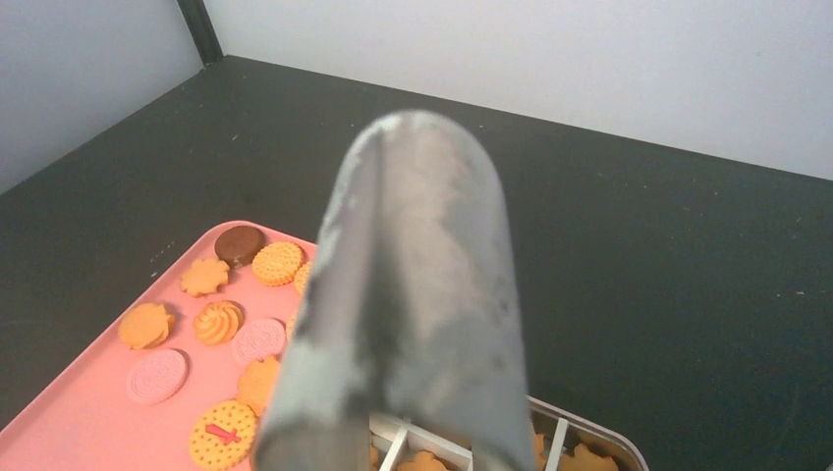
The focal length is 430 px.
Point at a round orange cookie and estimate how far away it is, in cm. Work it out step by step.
Location: (145, 324)
Opposite edges: (119, 326), (172, 326)
Apparent size = 172 - 119 = 53 px
Real size ~ 4.4 cm
Distance from the camera = focal length * real size / apparent size = 430 * 4.4 / 53 = 35.7 cm
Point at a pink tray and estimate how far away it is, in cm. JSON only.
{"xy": [82, 429], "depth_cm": 31.1}
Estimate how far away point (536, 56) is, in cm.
52.6
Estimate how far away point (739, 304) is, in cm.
35.8
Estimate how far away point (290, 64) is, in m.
0.718
